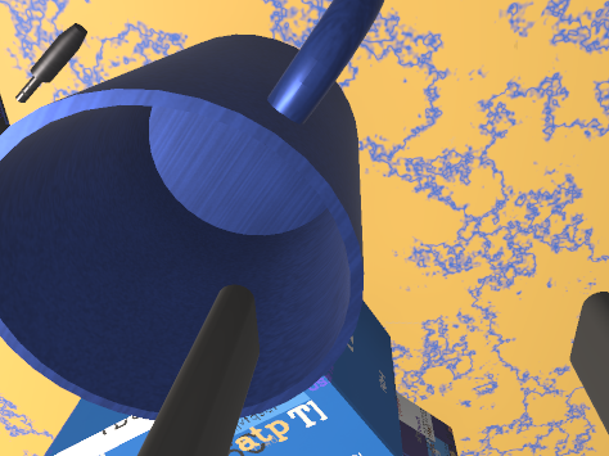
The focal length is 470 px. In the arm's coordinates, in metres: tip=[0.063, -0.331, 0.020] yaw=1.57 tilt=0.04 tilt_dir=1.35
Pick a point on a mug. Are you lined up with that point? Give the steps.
Mug: pixel (180, 215)
Spot straight below the gripper: (386, 166)
Offset right in the picture ≈ -0.085 m
Offset up in the picture ≈ -0.018 m
Picture right, in the arm's axes = (cos(yaw), sin(yaw)) = (cos(1.57), sin(1.57)) = (0.001, 1.000)
Picture up, in the arm's axes = (-sin(yaw), cos(yaw)) = (-1.000, 0.001)
Move = offset right * picture right + offset up * picture up = -0.085 * (0.001, 1.000) + (-0.018) * (-1.000, 0.001) = (0.018, -0.085) m
New position = tip + move = (0.063, -0.331) + (0.018, -0.085) = (0.081, -0.416) m
Distance to move = sqrt(0.018^2 + (-0.085)^2) = 0.087 m
Lined up (within 0.02 m)? 0.087 >= 0.02, so no
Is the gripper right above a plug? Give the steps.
Plug: pixel (54, 59)
Spot straight below the gripper: (386, 166)
Offset right in the picture ≈ -0.122 m
Offset up in the picture ≈ 0.043 m
Picture right, in the arm's axes = (cos(yaw), sin(yaw)) = (cos(1.57), sin(1.57)) = (0.001, 1.000)
Picture up, in the arm's axes = (-sin(yaw), cos(yaw)) = (-1.000, 0.001)
Move = offset right * picture right + offset up * picture up = -0.122 * (0.001, 1.000) + 0.043 * (-1.000, 0.001) = (-0.043, -0.122) m
New position = tip + move = (0.063, -0.331) + (-0.043, -0.122) = (0.020, -0.453) m
Distance to move = sqrt((-0.043)^2 + (-0.122)^2) = 0.129 m
Lined up (within 0.02 m)? 0.129 >= 0.02, so no
